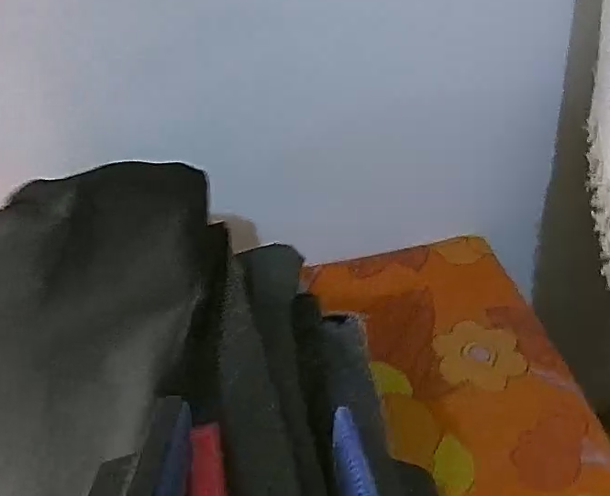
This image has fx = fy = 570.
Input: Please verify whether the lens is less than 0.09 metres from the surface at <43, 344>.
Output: No
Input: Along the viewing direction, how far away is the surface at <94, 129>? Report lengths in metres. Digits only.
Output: 0.339
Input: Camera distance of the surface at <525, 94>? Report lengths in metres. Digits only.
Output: 0.385
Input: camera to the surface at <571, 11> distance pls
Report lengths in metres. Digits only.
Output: 0.349
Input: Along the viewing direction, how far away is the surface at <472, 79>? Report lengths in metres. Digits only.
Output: 0.370
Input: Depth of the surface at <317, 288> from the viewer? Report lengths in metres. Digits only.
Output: 0.407
